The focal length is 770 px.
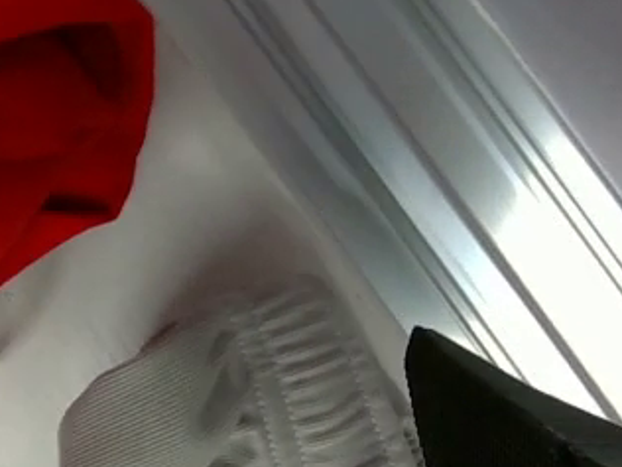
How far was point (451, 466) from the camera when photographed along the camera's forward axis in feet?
0.426

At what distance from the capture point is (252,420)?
0.616 feet

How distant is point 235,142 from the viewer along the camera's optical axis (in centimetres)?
21.5

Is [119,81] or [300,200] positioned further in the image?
[300,200]

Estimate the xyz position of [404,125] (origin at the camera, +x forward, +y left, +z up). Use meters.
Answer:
(0.219, -0.025, 0.030)

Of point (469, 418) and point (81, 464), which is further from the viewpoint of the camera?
point (81, 464)

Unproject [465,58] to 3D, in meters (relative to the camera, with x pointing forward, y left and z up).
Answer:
(0.218, -0.041, 0.048)

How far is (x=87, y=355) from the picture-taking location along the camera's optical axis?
23.1cm

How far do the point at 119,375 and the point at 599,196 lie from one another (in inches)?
5.54

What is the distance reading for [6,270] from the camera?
0.189 m

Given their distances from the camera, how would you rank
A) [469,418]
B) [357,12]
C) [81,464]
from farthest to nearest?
[357,12]
[81,464]
[469,418]

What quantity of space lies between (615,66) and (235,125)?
0.341 ft

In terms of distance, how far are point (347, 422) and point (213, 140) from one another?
0.278 ft

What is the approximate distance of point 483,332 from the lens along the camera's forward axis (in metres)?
0.228

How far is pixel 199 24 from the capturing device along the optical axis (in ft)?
0.710

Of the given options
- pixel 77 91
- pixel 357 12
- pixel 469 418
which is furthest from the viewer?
pixel 357 12

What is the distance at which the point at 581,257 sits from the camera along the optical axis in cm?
22.9

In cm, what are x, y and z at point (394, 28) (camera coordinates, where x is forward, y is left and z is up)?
(21.6, -2.2, 5.6)

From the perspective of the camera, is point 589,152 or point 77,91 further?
point 589,152

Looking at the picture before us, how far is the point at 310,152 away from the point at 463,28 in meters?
0.053

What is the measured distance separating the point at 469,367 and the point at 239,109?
116mm

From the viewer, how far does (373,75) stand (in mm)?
218
